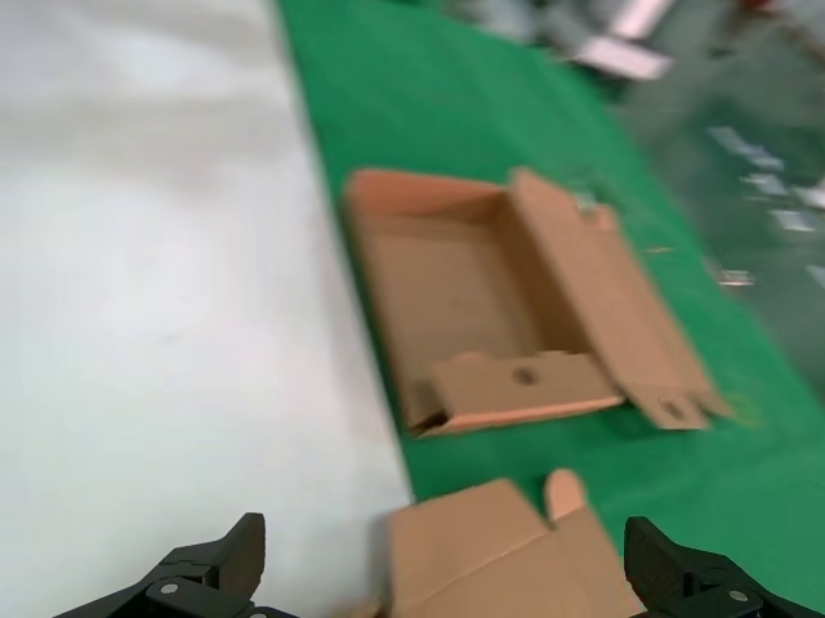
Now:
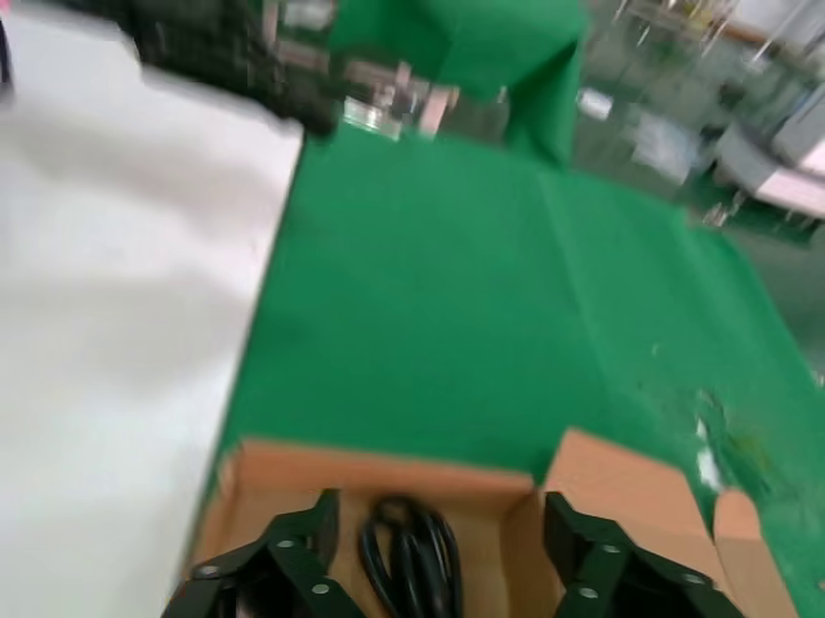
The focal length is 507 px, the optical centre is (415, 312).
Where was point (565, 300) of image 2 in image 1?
[486, 109]
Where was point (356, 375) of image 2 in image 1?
[381, 152]
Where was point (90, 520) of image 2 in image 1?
[279, 226]
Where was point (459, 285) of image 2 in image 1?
[419, 99]
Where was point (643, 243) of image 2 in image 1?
[524, 72]
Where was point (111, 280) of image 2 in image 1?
[199, 97]
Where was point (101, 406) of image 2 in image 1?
[245, 170]
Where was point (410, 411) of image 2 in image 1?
[420, 171]
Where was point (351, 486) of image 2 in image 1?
[412, 200]
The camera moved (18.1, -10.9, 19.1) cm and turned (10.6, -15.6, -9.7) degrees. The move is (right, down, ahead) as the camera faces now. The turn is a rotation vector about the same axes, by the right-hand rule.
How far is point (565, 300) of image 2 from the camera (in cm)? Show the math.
Same point in image 1: (486, 109)
Lens distortion: small
Corrected for the turn = (486, 109) rotated by (-10.6, 15.6, 9.7) degrees = (655, 226)
Disparity in x = 655 - 565 = 90 px
Pixels from centre = 655 - 415 = 240 px
Depth = (focal length × move right - pixels from centre × move ahead) / disparity = (507 × 18.1 - 240 × 19.1) / 90 = (9176.7 - 4584) / 90 = 4592.7 / 90 = 51.0 cm
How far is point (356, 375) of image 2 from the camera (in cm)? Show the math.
Same point in image 1: (381, 152)
Lens distortion: small
Corrected for the turn = (381, 152) rotated by (-10.6, 15.6, 9.7) degrees = (538, 256)
Disparity in x = 538 - 356 = 182 px
Pixels from centre = 538 - 415 = 123 px
Depth = (focal length × move right - pixels from centre × move ahead) / disparity = (507 × 18.1 - 123 × 19.1) / 182 = (9176.7 - 2349.3) / 182 = 6827.4 / 182 = 37.5 cm
